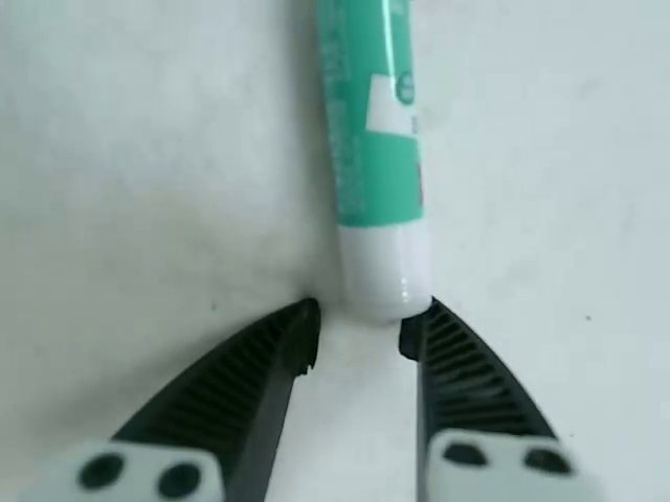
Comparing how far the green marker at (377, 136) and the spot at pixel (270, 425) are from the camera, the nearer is the spot at pixel (270, 425).
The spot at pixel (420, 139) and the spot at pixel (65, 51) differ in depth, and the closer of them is the spot at pixel (65, 51).
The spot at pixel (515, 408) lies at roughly 9.1 centimeters from the camera.
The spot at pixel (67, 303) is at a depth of 12.9 centimeters.
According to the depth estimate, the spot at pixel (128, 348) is 13.6 centimeters from the camera.
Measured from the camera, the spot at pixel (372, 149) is 12.7 centimeters away.
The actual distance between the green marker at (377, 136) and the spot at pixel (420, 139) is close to 3.5 centimeters.
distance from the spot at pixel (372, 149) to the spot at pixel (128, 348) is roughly 9.0 centimeters
